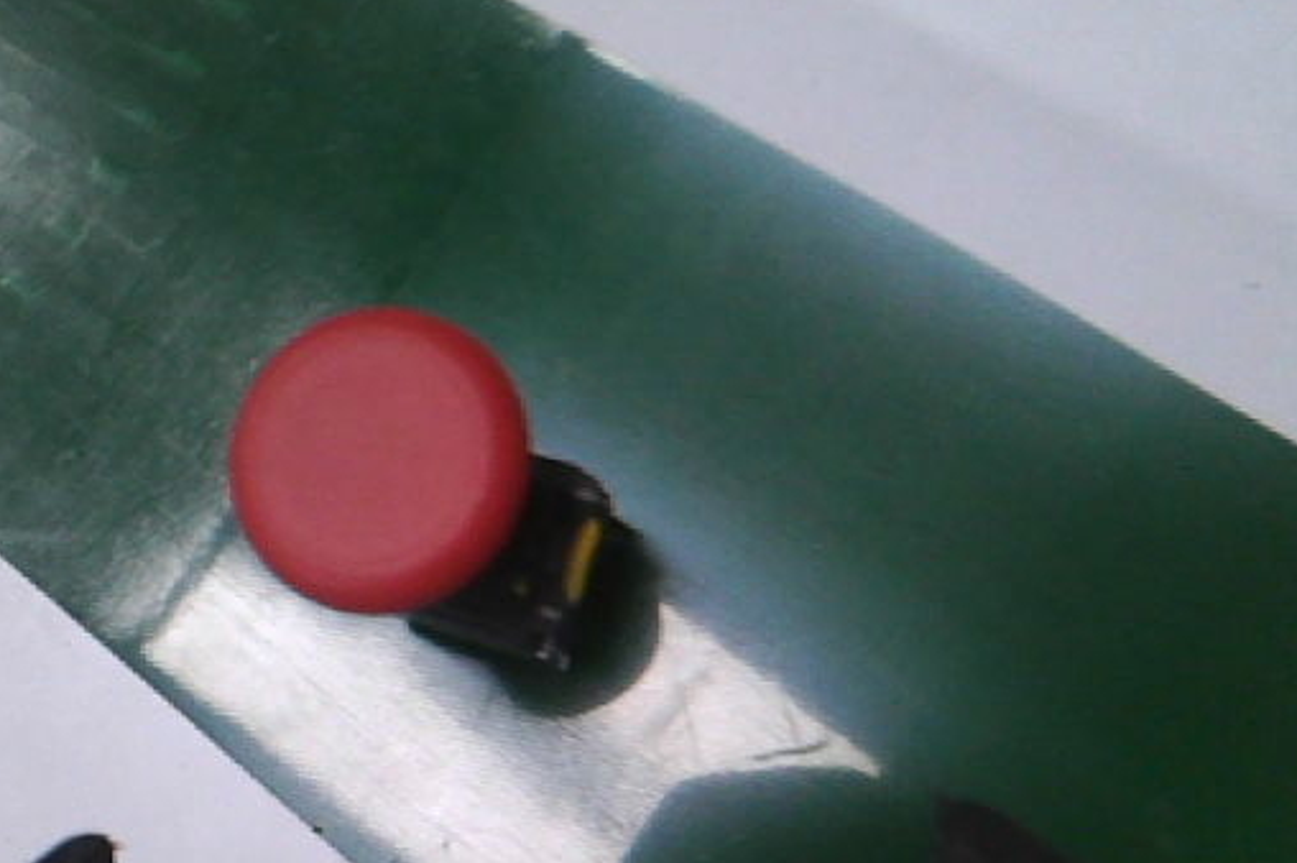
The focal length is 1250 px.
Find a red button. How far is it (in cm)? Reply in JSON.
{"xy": [381, 460], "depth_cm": 11.6}
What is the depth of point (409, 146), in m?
0.242
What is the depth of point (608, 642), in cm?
21.6
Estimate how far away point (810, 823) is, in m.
0.203
